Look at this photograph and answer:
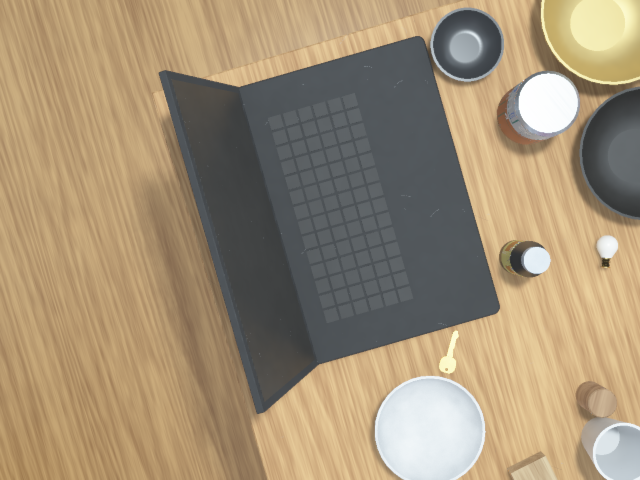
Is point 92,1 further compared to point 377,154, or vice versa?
point 92,1

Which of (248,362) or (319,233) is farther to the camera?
(319,233)

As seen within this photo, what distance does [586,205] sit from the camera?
1126mm

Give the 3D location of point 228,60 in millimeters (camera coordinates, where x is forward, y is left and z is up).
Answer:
(1968, 199, 391)

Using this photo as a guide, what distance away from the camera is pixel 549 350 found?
1.129m

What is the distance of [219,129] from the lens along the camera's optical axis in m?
1.004

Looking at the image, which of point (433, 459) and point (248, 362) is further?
point (433, 459)

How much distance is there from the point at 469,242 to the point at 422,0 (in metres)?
1.000

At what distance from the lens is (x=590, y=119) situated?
108.0cm

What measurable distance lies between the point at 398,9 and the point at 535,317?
103.4cm

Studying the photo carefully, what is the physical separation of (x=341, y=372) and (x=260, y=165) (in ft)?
0.907

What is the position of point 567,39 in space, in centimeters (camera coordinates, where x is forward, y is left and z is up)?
(111.7, -30.6, 24.8)

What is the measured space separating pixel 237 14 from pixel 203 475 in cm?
101.0

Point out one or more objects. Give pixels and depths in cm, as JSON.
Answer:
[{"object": "cylinder", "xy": [596, 399], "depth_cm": 107.6}, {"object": "bottle", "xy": [524, 258], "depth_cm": 101.8}]

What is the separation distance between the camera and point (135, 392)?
197.9cm

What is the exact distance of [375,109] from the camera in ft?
3.650

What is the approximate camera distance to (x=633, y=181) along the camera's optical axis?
3.680 ft

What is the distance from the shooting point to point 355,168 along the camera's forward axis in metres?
1.112
